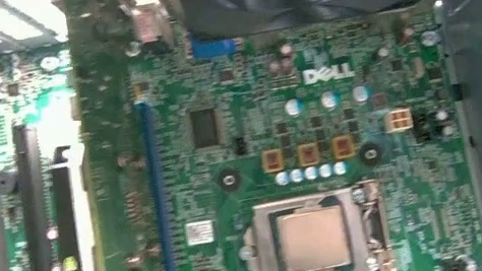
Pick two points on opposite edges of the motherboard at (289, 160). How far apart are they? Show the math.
Actual size ≈ 24.0 cm
Opposite edges: (1, 180), (466, 149)
Size in pixels = sqrt((466 - 1)^2 + (180 - 149)^2) = 466 px
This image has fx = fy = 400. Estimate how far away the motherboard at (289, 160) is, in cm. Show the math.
Distance = focal length * actual size / size in pixels = 400 * 24.0 / 466 = 20.6 cm
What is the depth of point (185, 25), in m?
0.143
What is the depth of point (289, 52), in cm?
20.6
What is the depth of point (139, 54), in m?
0.216
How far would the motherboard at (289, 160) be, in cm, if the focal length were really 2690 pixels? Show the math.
Distance = focal length * actual size / size in pixels = 2690 * 24.0 / 466 = 138.5 cm
